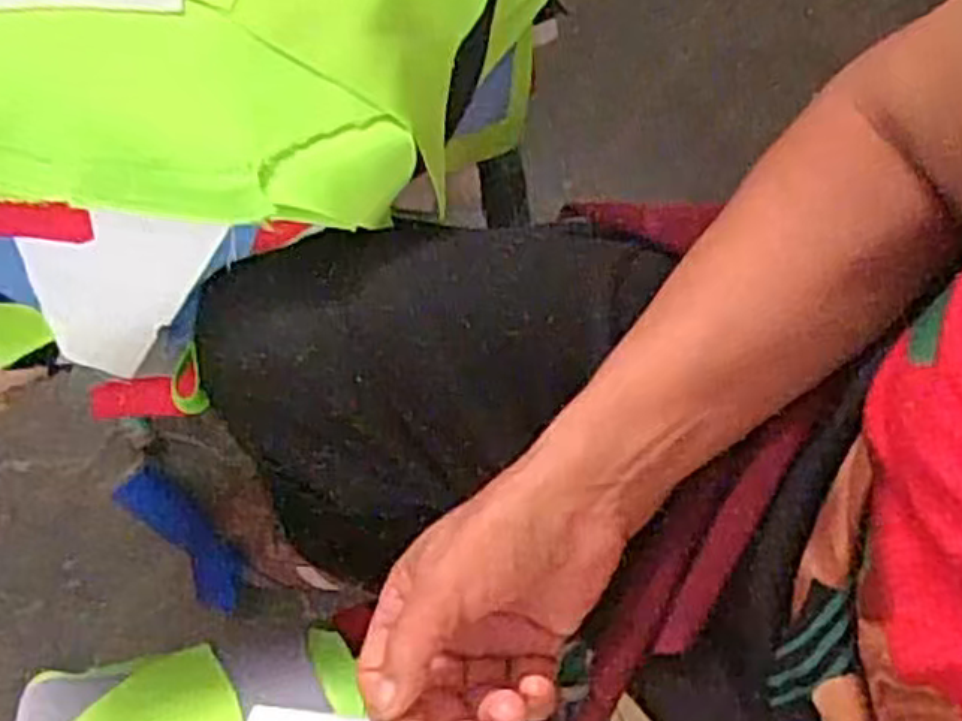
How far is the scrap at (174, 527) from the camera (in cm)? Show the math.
Opposite edges: (129, 472), (240, 605)
Physical size ≈ 14.7 cm
Apparent size = √((240 - 129)² + (605 - 472)²) = 173 px
Focal length ≈ 1030 px
Depth = focal length · physical size / apparent size = 1030 · 14.7 / 173 = 87.5 cm
